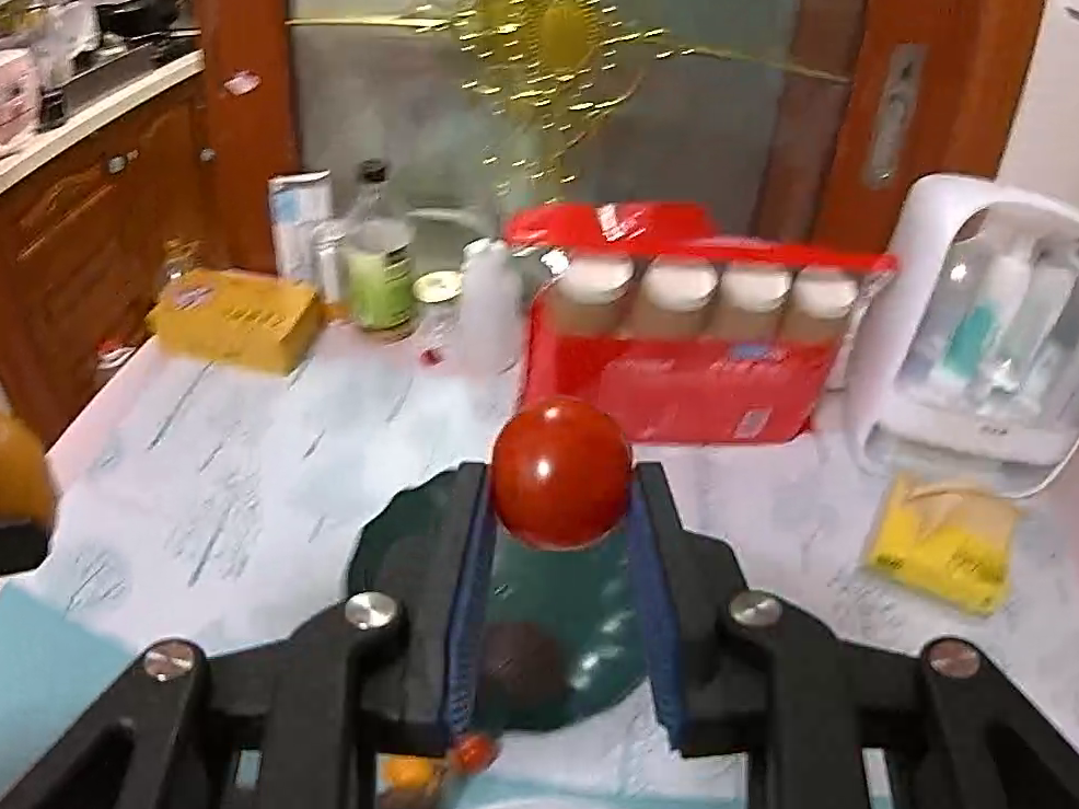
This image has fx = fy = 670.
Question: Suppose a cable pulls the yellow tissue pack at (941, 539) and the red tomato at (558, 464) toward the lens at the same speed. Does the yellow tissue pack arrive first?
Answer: No.

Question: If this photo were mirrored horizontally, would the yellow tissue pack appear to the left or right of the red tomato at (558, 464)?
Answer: Left.

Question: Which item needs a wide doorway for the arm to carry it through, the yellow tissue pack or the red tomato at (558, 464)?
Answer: The yellow tissue pack.

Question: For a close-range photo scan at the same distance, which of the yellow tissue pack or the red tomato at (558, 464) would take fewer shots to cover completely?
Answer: The red tomato.

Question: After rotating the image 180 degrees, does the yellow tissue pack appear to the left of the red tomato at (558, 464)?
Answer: Yes.

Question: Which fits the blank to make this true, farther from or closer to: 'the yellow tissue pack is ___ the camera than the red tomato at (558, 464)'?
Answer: Farther from.

